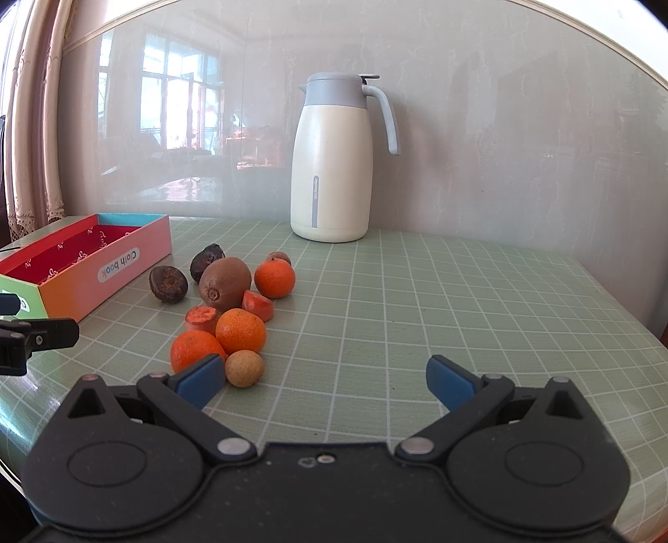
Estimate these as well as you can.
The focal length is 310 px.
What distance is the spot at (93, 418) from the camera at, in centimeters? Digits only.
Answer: 5.4
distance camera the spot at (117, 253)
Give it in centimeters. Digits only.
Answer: 29.2
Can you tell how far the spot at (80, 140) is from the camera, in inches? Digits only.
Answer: 22.8
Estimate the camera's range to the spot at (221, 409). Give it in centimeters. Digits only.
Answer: 17.9
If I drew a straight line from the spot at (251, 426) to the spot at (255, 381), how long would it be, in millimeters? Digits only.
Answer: 35
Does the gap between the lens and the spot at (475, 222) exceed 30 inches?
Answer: No.
